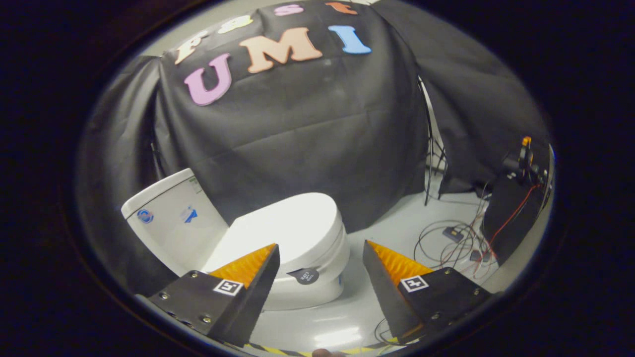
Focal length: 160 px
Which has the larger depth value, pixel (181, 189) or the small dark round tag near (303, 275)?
Pixel (181, 189).
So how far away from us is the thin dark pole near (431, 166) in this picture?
853 millimeters.
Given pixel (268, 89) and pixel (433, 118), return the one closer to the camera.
Pixel (268, 89).
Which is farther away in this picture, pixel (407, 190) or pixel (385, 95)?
Pixel (407, 190).
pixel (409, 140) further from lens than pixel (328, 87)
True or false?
True.
